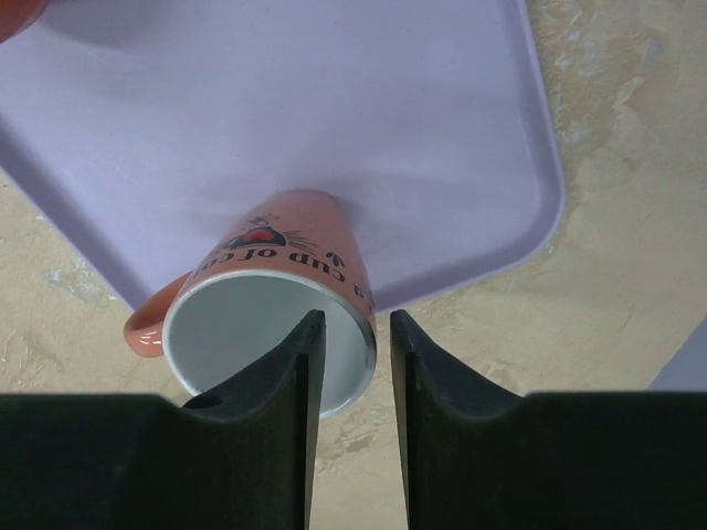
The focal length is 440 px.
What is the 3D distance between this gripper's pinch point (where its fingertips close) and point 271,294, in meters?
0.051

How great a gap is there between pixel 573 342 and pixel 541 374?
0.099ft

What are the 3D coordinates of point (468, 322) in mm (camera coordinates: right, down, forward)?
(62, 30, 251)

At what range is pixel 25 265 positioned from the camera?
22.8 centimetres

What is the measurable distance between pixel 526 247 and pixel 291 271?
0.442 ft

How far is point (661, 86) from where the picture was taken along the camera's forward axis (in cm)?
18.1

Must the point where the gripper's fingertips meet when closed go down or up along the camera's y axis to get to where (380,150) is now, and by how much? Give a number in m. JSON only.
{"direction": "up", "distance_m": 0.069}

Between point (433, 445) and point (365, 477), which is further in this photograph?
point (365, 477)

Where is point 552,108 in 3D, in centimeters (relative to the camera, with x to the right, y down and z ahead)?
(8.3, -7.0, 18.6)

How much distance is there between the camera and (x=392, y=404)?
289 mm

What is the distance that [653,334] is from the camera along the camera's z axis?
256 millimetres

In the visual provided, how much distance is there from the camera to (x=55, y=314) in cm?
24.6

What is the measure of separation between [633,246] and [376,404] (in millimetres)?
179

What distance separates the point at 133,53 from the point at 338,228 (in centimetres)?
10.8

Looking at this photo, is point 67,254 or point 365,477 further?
point 365,477

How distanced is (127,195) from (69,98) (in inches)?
1.79

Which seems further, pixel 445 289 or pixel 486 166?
pixel 445 289

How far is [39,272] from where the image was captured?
23.0 cm

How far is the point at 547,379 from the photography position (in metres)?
0.276

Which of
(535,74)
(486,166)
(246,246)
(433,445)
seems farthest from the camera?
(486,166)

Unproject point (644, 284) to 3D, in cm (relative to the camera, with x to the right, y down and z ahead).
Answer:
(15.6, 0.7, 23.7)

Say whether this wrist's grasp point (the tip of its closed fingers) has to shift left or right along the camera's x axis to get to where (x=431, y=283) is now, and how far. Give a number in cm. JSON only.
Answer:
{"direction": "right", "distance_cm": 3.8}

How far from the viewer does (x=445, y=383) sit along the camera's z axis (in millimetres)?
83

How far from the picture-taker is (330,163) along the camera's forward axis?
196mm

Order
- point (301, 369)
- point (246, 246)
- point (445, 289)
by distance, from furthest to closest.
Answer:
point (445, 289)
point (246, 246)
point (301, 369)

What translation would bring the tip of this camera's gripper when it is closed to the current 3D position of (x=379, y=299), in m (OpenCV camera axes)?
(0.011, 0.000, 0.085)

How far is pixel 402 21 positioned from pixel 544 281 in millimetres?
149
